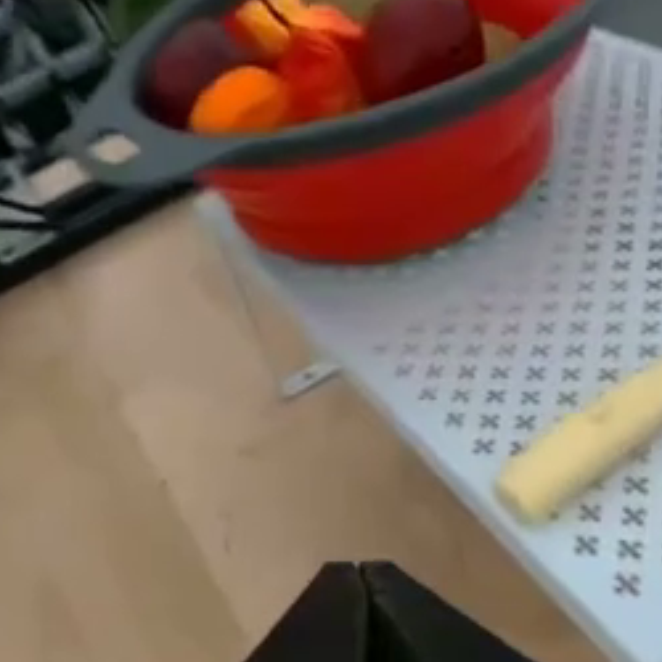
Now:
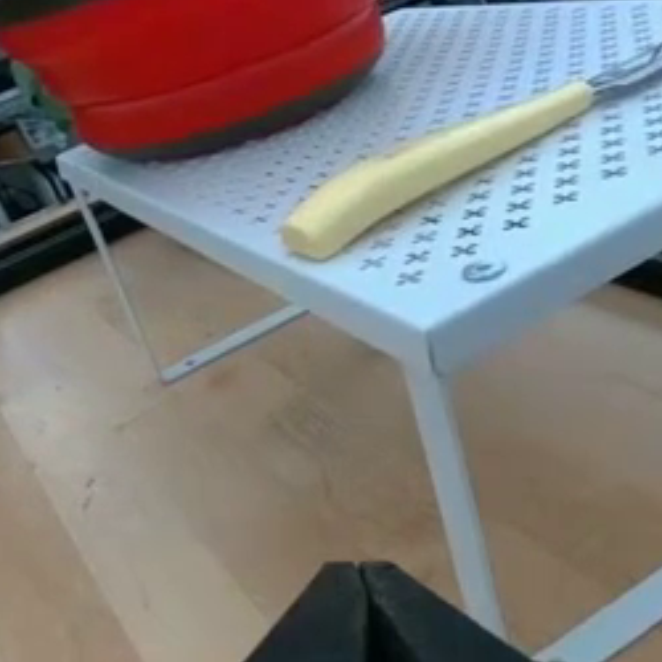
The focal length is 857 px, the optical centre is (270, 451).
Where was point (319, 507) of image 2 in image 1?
[454, 581]
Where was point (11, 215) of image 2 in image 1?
[52, 49]
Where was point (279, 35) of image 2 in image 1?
[464, 186]
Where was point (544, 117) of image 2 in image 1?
out of view
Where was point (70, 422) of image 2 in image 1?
[194, 434]
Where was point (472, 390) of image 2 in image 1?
hidden
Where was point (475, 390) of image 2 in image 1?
hidden
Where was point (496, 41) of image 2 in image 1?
out of view
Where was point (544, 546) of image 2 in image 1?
out of view
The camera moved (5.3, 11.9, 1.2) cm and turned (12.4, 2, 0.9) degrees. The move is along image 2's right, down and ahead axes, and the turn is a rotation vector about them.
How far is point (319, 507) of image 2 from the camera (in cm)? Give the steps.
Match in image 1: (454, 581)
Lens distortion: small
With the camera's turn undone = (454, 581) rotated by (-12.4, -2, -0.9) degrees = (436, 776)
Shift in y = 776 - 507 = 269 px
Pixels from centre = 776 - 451 = 325 px
Depth = (focal length * move down - pixels from centre * move ahead) / shift = (857 * 11.9 - 325 * 1.2) / 269 = (10198.3 - 390) / 269 = 9808.3 / 269 = 36.5 cm
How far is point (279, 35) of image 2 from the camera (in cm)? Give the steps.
Match in image 1: (464, 186)
Lens distortion: small
With the camera's turn undone = (464, 186) rotated by (-12.4, -2, -0.9) degrees = (423, 378)
Shift in y = 378 - 35 = 343 px
Pixels from centre = 378 - 451 = -73 px
Depth = (focal length * move down - pixels from centre * move ahead) / shift = (857 * 11.9 - (-73) * 1.2) / 343 = (10198.3 - (-87.6)) / 343 = 10285.9 / 343 = 30.0 cm
